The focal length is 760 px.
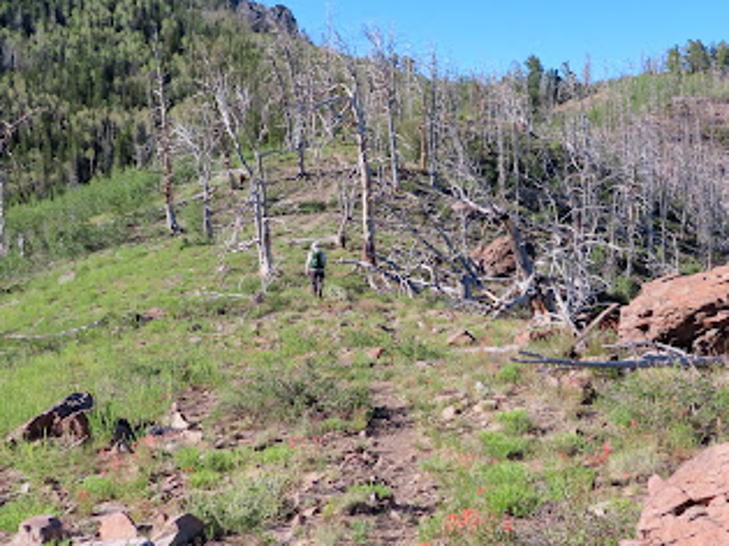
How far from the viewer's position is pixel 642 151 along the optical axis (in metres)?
53.0

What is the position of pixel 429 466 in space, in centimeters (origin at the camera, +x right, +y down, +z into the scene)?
(74, 217, 834)

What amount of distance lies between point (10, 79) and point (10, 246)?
33.5 metres

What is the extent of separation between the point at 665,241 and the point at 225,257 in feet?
105

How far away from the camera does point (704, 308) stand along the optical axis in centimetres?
1117

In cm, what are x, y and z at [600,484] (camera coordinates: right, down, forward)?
(231, 207, 704)

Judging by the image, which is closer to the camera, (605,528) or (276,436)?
(605,528)

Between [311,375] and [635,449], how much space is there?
5619 mm

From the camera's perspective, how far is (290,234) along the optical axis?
28913 mm

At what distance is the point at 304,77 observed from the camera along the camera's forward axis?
32870 mm

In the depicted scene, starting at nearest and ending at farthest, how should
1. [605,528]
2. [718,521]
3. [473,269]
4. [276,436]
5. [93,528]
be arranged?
[718,521] → [605,528] → [93,528] → [276,436] → [473,269]

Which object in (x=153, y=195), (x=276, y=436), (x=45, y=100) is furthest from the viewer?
(x=45, y=100)

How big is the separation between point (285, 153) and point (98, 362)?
100 feet

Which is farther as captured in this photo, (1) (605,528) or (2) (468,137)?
(2) (468,137)

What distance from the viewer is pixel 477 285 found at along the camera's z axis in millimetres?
18236

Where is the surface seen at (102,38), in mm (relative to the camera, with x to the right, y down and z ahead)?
(-24632, -22287, 80768)

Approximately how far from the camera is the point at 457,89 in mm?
61732

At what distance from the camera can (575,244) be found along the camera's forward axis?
49.0ft

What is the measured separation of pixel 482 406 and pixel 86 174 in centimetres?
5248

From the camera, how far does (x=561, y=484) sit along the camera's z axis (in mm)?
6908

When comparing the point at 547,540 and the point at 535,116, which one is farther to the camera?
the point at 535,116

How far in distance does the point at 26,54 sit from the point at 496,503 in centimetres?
7933

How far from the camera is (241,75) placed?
60495 millimetres
